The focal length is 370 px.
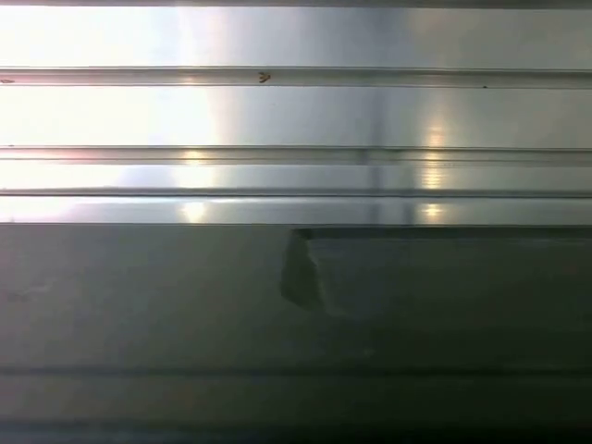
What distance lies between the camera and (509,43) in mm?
204

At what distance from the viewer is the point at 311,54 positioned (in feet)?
0.683

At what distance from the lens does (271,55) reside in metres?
0.208

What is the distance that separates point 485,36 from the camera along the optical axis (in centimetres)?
20.3

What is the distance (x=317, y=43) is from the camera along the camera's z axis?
0.674 ft

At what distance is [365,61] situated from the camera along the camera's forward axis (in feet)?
0.689

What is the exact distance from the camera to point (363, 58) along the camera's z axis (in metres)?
0.209

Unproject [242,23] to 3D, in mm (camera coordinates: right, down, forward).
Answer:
(-28, -112, 202)

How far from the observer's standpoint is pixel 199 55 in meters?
0.208

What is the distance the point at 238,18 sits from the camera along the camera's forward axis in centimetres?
20.2
